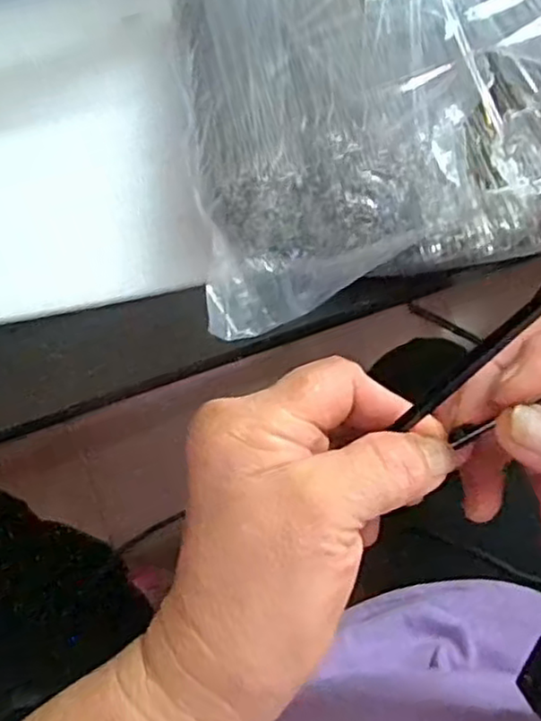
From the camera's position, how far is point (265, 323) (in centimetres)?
31.0

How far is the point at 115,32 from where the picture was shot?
42.0 centimetres

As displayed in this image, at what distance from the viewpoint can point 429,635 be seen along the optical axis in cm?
42.7

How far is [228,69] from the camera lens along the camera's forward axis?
0.340m

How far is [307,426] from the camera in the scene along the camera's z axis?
8.45 inches

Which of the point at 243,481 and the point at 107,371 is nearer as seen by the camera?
the point at 243,481

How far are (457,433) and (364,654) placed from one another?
24.3 cm

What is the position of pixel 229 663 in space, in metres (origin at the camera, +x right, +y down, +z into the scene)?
(-0.011, 0.083, 0.188)

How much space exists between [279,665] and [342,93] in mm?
251

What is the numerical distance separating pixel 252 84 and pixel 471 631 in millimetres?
347

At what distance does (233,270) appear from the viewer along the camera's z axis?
0.314 metres

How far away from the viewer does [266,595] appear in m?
0.189

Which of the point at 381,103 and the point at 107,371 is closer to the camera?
the point at 381,103

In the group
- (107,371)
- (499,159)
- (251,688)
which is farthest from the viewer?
(107,371)

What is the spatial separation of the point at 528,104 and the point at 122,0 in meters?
0.248

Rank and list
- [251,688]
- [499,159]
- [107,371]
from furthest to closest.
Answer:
1. [107,371]
2. [499,159]
3. [251,688]

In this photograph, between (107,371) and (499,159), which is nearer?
(499,159)

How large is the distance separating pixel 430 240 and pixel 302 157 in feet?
0.230

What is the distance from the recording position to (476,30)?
344 mm

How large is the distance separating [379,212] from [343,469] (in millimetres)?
150

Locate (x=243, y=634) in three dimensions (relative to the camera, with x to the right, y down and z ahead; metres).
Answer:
(-0.007, 0.076, 0.189)

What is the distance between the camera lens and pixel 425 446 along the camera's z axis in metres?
0.226

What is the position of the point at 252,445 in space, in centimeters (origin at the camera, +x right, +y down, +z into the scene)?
(-0.5, 2.5, 20.3)
